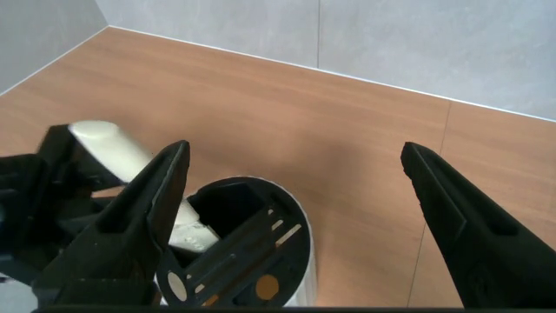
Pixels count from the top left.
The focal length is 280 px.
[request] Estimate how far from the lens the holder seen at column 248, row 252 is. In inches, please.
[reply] The camera is separated from the holder seen at column 248, row 252 by 9.8 in.
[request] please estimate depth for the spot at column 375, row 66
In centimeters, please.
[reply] In camera coordinates, the spot at column 375, row 66 has a depth of 65.6 cm.
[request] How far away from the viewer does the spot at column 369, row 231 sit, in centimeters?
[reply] The spot at column 369, row 231 has a depth from the camera of 45.3 cm.
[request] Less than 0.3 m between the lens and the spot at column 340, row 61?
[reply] no
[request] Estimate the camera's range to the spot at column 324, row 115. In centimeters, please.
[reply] The camera is separated from the spot at column 324, row 115 by 62.3 cm.
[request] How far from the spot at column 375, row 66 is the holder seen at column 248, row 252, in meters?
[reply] The Euclidean distance from the holder seen at column 248, row 252 to the spot at column 375, row 66 measures 0.560 m.
